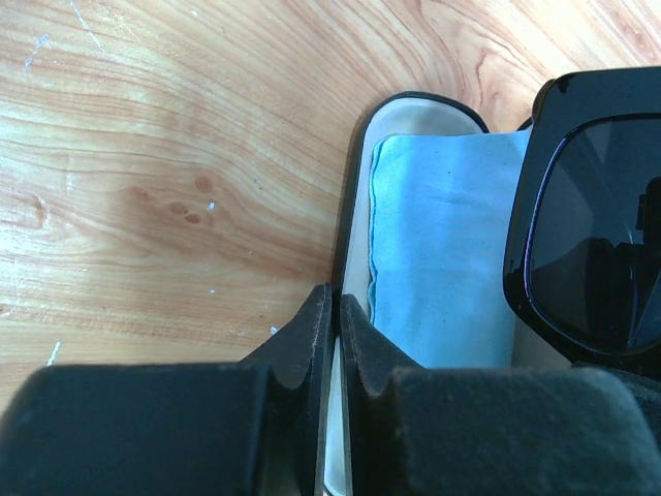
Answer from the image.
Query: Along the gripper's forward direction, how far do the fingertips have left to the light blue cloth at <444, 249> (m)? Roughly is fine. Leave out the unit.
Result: 0.03
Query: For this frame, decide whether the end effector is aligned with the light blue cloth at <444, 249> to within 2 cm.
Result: No
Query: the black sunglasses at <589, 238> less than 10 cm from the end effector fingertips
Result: Yes
